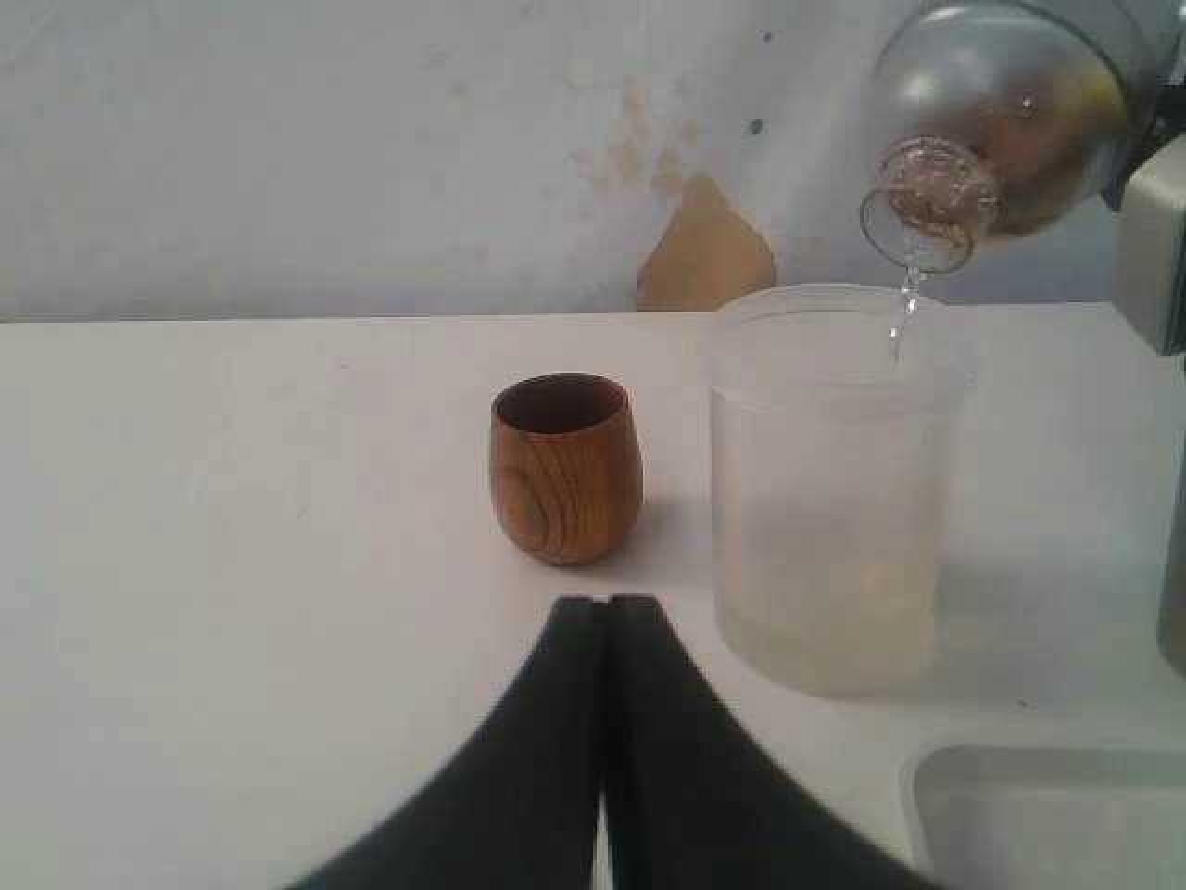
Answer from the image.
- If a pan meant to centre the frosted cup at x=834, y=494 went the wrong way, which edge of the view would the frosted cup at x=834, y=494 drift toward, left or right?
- Right
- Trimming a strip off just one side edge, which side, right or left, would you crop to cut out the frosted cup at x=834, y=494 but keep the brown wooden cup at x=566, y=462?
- Right
